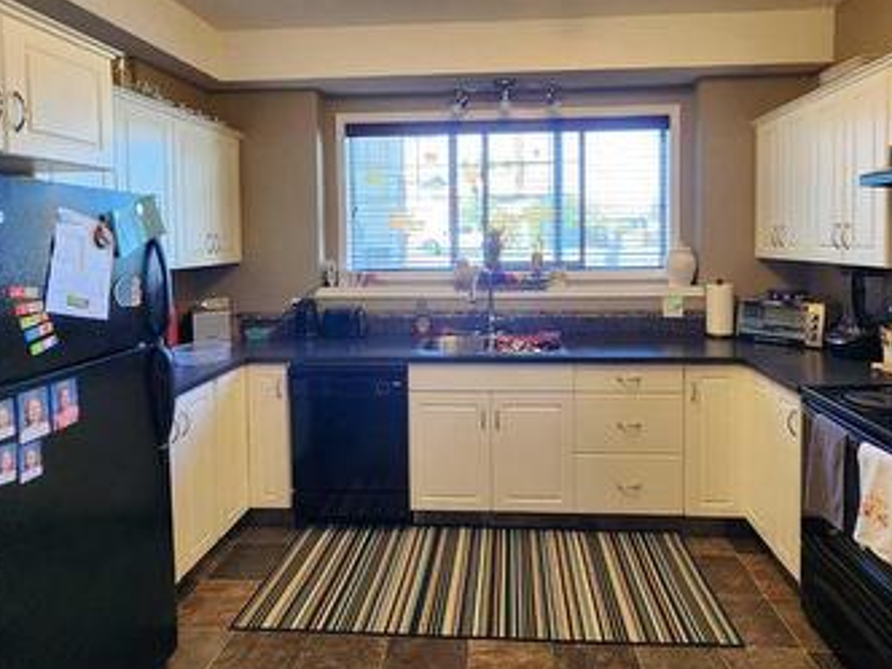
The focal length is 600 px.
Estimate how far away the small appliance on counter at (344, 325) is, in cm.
353.1
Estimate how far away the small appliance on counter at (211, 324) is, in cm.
343.9
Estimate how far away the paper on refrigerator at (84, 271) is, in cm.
161.4
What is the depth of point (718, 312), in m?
3.340
